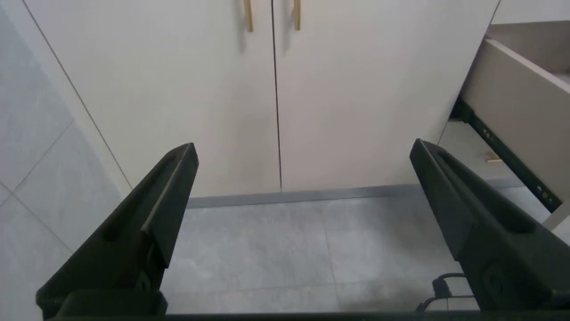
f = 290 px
Less than 140 cm between the lens and the spot at x=232, y=308?
A: Yes
B: No
Answer: A
The spot at x=256, y=61 vs the spot at x=373, y=182: is the first one nearer the camera?
A: Yes
B: No
Answer: A
distance from camera to the spot at x=521, y=131?
A: 31.2 cm
B: 51.4 cm
Answer: B
distance camera the spot at x=198, y=125
A: 104.7 cm
B: 66.2 cm
Answer: B
The spot at x=451, y=73 is how far from the camera?
A: 130.1 cm
B: 273.1 cm
C: 61.9 cm
Answer: C
From where this photo was taken, how far away is the spot at x=56, y=85?
A: 101.2 cm
B: 181.8 cm
C: 56.4 cm
D: 326.4 cm
Answer: C
Between the spot at x=56, y=85 and the spot at x=198, y=125, what's the distance?
A: 27.6 cm
B: 48.5 cm
Answer: A
